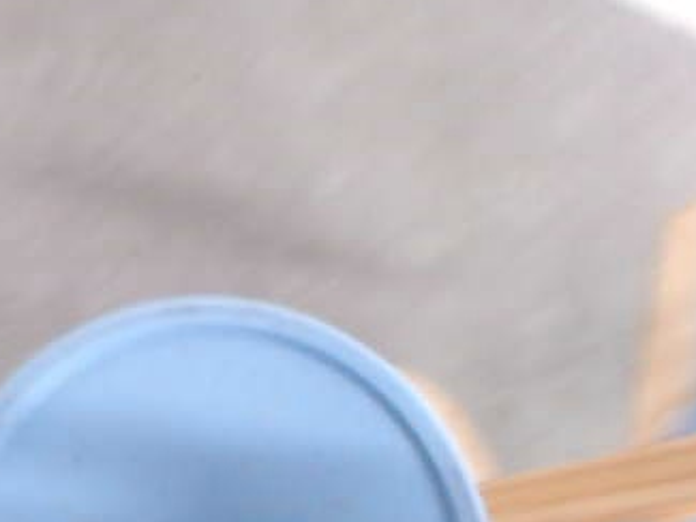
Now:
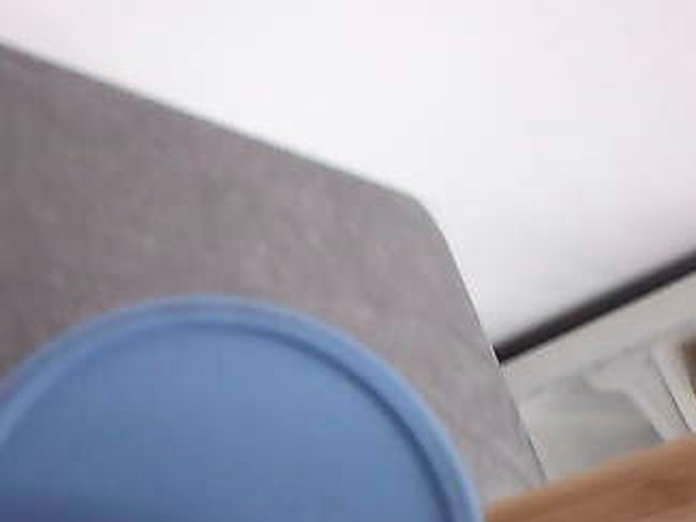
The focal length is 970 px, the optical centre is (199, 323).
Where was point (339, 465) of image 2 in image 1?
moved
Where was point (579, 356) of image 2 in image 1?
out of view
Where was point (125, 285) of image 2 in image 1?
[531, 168]
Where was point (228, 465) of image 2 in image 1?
moved
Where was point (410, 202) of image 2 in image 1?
out of view
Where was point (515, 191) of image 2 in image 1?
out of view
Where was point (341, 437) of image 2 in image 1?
moved
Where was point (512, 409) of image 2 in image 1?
out of view
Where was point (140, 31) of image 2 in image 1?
out of view
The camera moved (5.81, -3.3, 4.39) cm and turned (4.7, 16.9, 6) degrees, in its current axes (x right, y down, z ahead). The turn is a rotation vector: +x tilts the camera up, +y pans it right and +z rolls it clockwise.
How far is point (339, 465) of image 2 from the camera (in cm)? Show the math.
Same point in image 1: it moved, so can't triangulate
Depth ≈ 10.1 cm
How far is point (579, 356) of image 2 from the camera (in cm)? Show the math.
Same point in image 1: out of view, so can't triangulate
Depth ≈ 166.1 cm
